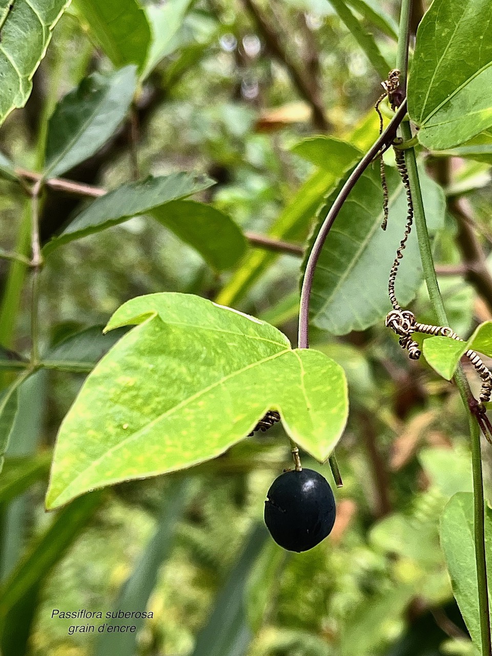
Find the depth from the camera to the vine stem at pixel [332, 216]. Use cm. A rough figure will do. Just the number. 12
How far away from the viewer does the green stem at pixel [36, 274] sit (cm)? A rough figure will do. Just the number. 17
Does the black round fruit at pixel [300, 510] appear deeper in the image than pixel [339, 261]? No
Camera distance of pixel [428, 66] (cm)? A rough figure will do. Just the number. 12
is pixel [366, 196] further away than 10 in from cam No
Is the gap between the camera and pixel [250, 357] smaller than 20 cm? Yes
